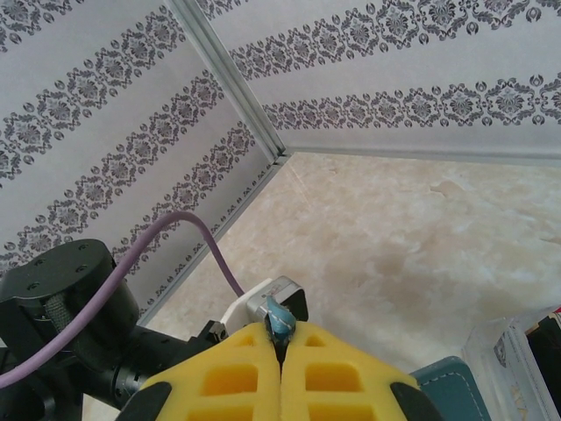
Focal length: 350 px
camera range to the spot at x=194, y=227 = 77.0 cm
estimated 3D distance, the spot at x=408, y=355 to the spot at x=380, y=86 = 40.2 cm
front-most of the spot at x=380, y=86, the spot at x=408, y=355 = the spot at x=408, y=355
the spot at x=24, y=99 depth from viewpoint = 54.0 cm
